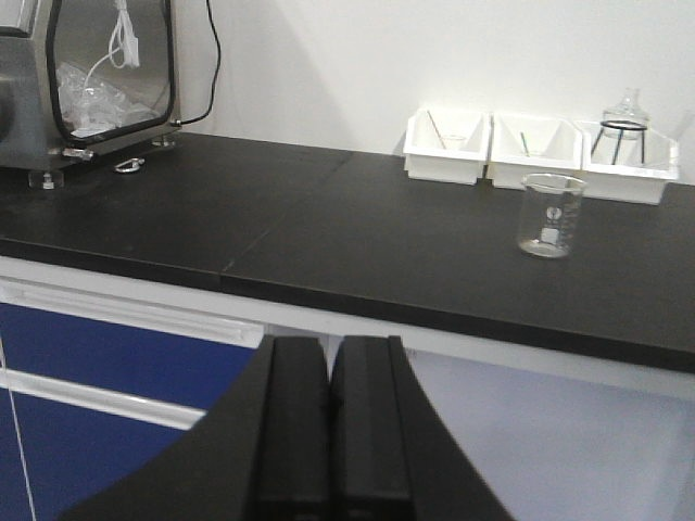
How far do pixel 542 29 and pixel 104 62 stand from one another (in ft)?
2.866

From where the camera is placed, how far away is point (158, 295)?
2.121 feet

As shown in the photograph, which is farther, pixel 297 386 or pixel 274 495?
pixel 297 386

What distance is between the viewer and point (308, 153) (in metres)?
1.226

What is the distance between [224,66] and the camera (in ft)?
4.242

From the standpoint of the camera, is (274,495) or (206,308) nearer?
(274,495)

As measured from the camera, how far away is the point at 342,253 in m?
0.679

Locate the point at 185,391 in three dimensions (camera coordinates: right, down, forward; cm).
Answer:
(-19.8, 20.7, 70.8)

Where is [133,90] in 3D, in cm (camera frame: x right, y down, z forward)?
(-41.3, -29.5, 110.0)

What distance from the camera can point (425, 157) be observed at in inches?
40.54

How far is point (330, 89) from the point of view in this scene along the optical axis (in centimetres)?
124.9

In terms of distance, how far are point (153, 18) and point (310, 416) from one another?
3.867 feet

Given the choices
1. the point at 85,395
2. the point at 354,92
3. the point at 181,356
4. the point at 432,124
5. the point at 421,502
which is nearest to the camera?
the point at 421,502

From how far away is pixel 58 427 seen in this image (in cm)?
78.4

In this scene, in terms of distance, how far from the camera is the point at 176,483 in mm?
69

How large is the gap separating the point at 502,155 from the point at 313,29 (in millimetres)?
530

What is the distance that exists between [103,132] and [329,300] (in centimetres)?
63.7

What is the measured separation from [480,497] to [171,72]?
122.7cm

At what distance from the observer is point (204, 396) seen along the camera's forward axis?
70.3 centimetres

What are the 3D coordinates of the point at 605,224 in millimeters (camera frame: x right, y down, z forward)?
(424, -16, 845)

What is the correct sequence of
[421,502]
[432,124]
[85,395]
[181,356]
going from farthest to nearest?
[432,124] > [85,395] > [181,356] > [421,502]

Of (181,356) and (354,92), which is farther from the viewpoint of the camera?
(354,92)

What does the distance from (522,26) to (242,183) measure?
66.9 cm
